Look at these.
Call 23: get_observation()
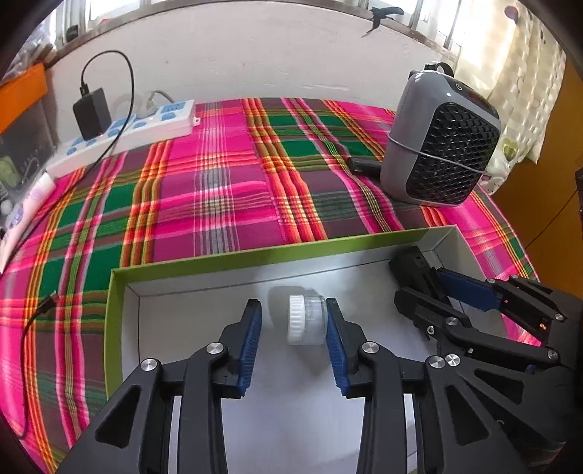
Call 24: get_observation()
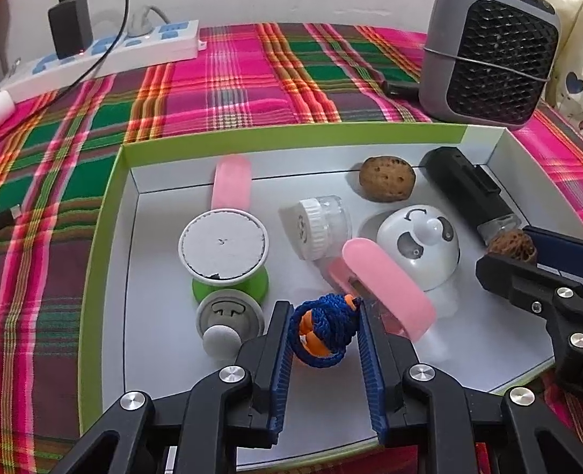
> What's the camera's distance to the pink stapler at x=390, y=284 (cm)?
roughly 12.0 centimetres
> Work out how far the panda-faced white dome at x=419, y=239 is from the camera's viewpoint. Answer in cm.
roughly 13.9 centimetres
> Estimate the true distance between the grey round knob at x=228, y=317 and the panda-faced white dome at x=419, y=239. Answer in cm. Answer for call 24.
roughly 8.7 centimetres
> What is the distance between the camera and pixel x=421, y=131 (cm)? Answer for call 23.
roughly 13.4 centimetres
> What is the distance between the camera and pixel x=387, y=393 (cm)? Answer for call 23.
roughly 5.4 centimetres
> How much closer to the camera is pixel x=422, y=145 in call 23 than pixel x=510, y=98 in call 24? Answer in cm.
6.5 centimetres
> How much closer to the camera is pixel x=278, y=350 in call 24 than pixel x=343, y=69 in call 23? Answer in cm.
26.0 centimetres
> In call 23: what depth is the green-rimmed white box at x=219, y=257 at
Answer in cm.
roughly 10.8 centimetres
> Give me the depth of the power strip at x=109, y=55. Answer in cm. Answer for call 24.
roughly 26.9 centimetres
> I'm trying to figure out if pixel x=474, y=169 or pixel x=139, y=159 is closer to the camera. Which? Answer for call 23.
pixel x=474, y=169
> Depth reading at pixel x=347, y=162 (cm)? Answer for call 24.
roughly 18.4 centimetres
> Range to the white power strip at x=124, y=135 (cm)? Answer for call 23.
roughly 19.6 centimetres
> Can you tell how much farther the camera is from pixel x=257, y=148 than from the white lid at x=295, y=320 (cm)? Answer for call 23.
roughly 11.4 centimetres
